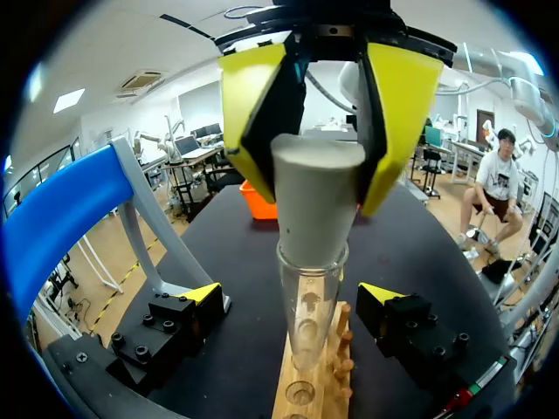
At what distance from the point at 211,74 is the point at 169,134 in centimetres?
251.2

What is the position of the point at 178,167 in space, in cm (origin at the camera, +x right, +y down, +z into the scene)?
(-109.2, -50.9, 156.4)

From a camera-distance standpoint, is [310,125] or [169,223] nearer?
[169,223]

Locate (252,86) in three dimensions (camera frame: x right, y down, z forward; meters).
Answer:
(-0.015, -0.056, 0.063)

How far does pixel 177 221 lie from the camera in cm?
211.4

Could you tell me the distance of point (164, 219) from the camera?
17.9cm

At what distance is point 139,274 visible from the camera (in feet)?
4.295

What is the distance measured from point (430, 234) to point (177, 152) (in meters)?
2.299

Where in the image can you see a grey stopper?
(314, 201)

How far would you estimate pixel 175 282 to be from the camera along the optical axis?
29.8 cm

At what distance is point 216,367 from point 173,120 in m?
6.692

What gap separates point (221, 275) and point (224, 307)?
82mm

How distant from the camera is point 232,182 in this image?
1.627 m

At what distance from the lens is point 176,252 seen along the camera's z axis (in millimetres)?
189

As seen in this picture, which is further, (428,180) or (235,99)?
(428,180)

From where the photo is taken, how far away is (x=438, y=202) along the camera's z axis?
1901 millimetres

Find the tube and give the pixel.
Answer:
(307,305)

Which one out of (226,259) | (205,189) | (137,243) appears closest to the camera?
(137,243)

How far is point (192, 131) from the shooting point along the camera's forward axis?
4.821 meters

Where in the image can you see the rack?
[306,397]
